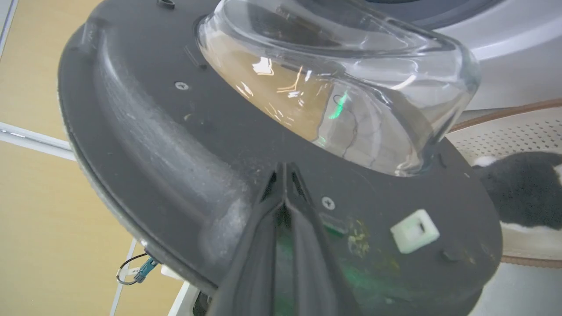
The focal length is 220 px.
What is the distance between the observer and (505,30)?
24.0 centimetres

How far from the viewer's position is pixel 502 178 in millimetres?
338

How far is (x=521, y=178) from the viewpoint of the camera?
30.9cm

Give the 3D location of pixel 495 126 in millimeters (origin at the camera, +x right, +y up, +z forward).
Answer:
(344, 47, 331)

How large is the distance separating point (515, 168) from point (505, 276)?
0.23 meters

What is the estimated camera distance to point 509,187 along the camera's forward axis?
326 mm

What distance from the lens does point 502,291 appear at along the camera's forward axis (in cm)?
38.0

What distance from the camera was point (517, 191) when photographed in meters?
0.32

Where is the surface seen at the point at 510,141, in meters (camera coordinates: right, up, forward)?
(0.363, 0.023, 0.324)

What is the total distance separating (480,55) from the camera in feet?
0.93

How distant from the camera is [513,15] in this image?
0.22 metres
